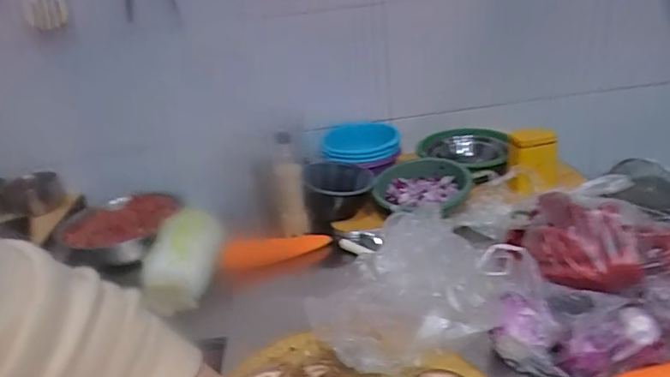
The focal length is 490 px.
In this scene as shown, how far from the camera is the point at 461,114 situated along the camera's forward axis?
134.2 centimetres

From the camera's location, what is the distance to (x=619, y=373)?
0.604 metres

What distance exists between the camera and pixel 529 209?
2.627 feet

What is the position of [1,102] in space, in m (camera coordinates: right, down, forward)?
(-0.805, -0.208, 1.184)

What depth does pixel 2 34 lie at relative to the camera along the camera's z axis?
111.6 centimetres

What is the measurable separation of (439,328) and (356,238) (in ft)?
1.349

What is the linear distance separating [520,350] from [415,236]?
20.7cm

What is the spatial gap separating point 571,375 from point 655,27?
3.640 ft

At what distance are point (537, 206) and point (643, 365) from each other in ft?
0.868

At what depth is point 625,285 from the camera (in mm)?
670

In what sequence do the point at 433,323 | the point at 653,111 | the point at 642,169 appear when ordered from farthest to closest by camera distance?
the point at 653,111
the point at 642,169
the point at 433,323

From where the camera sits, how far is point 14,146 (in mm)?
1232

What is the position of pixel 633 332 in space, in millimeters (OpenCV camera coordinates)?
(374, 180, 614)

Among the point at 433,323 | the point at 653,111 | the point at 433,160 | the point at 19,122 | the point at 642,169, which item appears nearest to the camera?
the point at 433,323

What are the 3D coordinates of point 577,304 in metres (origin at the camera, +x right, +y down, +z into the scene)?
(0.303, 0.146, 0.615)

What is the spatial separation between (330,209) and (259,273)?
0.204 metres

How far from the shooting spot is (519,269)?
664 millimetres

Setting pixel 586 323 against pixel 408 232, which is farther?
pixel 408 232

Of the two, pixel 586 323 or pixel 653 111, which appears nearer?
pixel 586 323

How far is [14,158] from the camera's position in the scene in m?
1.242

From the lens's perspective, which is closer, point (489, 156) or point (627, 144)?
point (489, 156)

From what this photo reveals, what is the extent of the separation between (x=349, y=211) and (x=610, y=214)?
0.516m

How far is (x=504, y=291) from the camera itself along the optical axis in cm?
67.7
